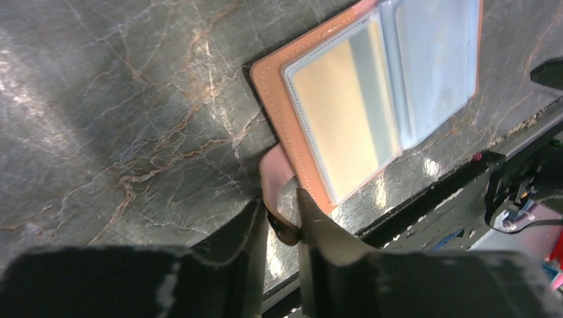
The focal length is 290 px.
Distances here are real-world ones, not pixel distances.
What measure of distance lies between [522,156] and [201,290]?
40.0 centimetres

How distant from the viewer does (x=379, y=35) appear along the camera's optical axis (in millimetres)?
144

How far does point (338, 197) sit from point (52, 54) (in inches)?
5.81

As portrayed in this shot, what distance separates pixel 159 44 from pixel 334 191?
11.8 centimetres

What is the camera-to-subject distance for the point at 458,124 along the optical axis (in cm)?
23.2

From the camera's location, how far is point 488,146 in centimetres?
28.0

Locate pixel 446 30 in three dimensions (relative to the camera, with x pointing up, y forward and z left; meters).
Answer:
(0.078, 0.171, -0.096)

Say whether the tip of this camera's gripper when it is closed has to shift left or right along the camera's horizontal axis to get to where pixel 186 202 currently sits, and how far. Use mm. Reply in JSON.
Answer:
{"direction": "left", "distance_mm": 43}

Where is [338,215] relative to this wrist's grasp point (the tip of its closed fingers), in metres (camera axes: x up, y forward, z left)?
(-0.019, 0.044, -0.037)

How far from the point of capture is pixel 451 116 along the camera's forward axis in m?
0.220

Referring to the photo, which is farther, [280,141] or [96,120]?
[280,141]

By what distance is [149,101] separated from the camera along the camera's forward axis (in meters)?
0.107

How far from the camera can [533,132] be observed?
33.1 cm

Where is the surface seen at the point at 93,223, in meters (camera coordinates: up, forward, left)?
(-0.025, 0.114, 0.077)

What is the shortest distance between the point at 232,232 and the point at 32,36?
3.29 inches

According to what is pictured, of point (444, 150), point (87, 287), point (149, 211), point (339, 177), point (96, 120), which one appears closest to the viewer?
point (87, 287)

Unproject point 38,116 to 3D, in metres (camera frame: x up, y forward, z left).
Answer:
(0.014, 0.092, 0.080)

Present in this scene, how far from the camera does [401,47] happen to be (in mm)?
155

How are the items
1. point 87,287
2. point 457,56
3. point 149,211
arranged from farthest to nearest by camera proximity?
point 457,56 → point 149,211 → point 87,287

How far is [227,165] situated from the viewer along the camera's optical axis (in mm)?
135

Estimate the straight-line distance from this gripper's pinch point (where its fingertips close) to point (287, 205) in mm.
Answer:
17

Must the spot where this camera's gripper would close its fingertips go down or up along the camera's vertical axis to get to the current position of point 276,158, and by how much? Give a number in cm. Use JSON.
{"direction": "up", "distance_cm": 1.9}

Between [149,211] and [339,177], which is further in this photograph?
[339,177]

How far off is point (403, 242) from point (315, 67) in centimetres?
19.7

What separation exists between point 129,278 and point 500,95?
31.1 centimetres

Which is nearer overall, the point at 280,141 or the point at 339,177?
the point at 280,141

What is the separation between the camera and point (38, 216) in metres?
0.103
